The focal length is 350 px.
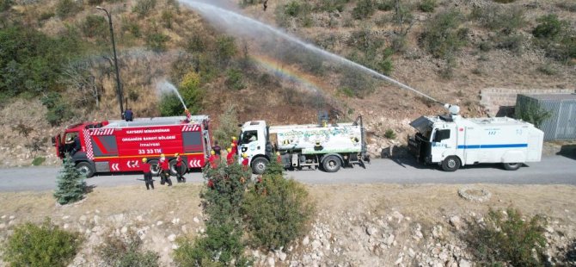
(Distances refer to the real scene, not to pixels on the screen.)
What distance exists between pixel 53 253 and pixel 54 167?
30.5 feet

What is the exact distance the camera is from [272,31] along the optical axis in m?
35.5

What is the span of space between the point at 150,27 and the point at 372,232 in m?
29.4

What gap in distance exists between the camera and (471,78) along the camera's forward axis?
89.7ft

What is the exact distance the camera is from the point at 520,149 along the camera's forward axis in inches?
629

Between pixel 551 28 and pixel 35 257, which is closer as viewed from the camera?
pixel 35 257

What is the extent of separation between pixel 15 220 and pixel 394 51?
29.0m

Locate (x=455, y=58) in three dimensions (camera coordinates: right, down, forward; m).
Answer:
(14.28, -6.35, 30.27)

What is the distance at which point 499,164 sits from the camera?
17.2 meters

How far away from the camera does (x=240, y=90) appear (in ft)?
84.0

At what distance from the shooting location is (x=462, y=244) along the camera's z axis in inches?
471

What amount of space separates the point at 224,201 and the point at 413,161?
10424 mm

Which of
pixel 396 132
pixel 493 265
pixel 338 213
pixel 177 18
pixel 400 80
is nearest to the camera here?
pixel 493 265

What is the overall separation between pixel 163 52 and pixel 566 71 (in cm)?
3187

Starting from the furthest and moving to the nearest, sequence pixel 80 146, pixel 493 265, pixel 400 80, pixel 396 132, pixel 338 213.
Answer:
pixel 400 80
pixel 396 132
pixel 80 146
pixel 338 213
pixel 493 265

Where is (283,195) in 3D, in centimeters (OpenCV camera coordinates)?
(-17, 222, 1260)

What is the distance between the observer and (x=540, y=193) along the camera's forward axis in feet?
46.2

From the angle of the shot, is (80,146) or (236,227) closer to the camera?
(236,227)

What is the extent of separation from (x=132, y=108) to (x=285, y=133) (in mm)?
13371

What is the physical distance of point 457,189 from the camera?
14375mm

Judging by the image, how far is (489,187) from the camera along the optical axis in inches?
572

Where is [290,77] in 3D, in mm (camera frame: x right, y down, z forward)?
(166, -4351, 27375)

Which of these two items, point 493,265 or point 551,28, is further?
point 551,28
